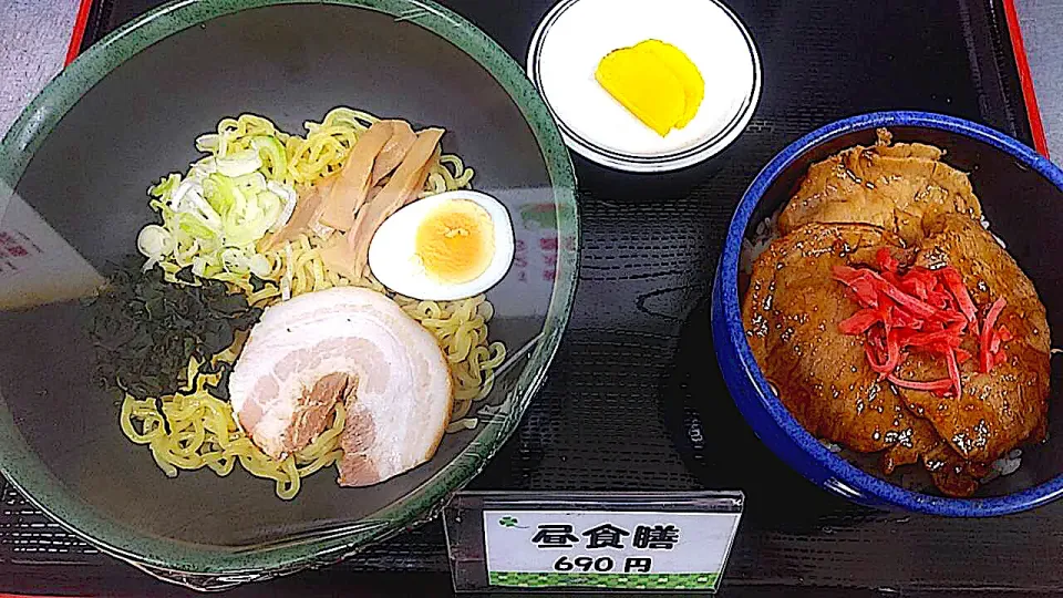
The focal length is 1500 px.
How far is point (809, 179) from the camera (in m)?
0.554
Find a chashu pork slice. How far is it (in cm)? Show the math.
Position in the image: (344, 371)
Edges: (243, 353), (449, 411)
Span in the image = √((449 - 243)² + (411 - 353)²) = 214 px
Actual span ≈ 7.8 cm
Distance = focal length × actual span / span in the image = 1500 × 7.8 / 214 = 54.7 cm
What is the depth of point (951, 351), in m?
0.517
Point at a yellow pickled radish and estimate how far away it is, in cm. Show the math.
Position in the image: (643, 86)
Edges: (607, 54), (680, 120)
Span in the image = √((680 - 607)² + (120 - 54)²) = 98 px
Actual span ≈ 4.1 cm
Distance = focal length × actual span / span in the image = 1500 × 4.1 / 98 = 62.8 cm
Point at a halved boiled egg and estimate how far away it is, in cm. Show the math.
Position in the image: (444, 247)
Edges: (369, 264), (512, 230)
Span in the image = √((512 - 369)² + (264 - 230)²) = 147 px
Actual span ≈ 5.5 cm
Distance = focal length × actual span / span in the image = 1500 × 5.5 / 147 = 56.1 cm
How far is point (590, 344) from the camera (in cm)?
58.6
